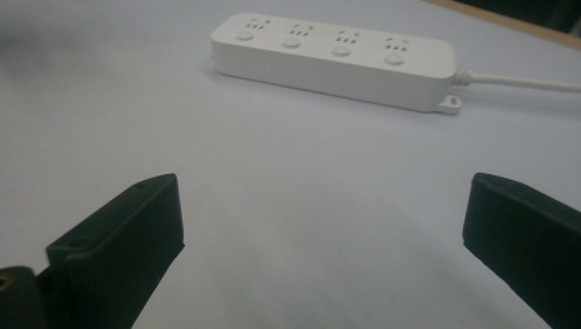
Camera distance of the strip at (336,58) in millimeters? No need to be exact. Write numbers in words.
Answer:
Two hundred thirty millimetres
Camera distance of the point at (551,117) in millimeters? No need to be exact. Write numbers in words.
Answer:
Two hundred thirty-four millimetres
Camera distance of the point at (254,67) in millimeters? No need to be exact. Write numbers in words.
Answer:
Two hundred fifty-three millimetres
